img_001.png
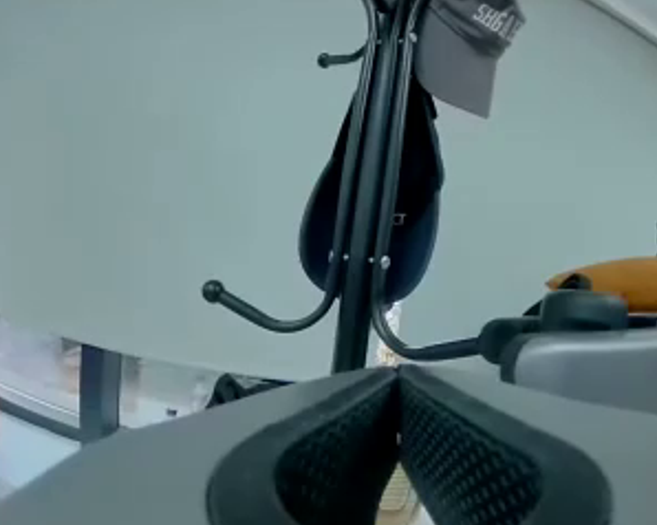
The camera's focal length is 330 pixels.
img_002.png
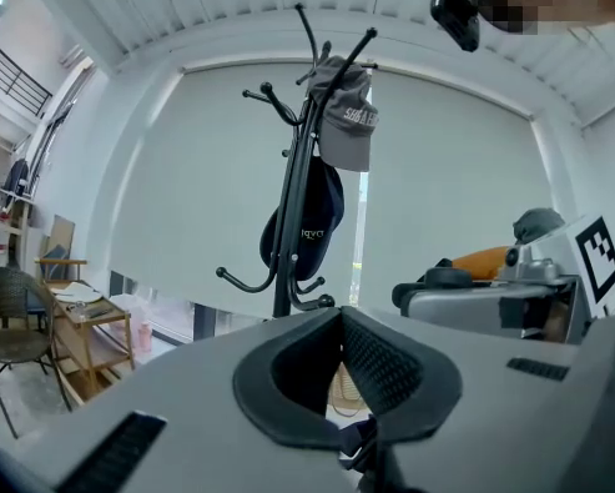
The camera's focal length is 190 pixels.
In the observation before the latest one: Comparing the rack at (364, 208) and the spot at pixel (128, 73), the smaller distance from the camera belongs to the rack at (364, 208).
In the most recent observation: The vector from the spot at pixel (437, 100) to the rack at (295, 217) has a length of 154.4 cm.
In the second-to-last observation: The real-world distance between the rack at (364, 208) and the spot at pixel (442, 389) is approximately 22.7 cm.
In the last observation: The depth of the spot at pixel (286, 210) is 34.9 cm.
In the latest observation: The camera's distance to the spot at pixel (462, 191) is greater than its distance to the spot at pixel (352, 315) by 78.4 cm.
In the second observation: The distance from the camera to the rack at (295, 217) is 33.2 cm.
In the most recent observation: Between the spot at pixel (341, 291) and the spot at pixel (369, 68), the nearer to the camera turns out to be the spot at pixel (369, 68).
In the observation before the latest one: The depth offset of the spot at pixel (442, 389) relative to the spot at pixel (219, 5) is -81.2 cm.
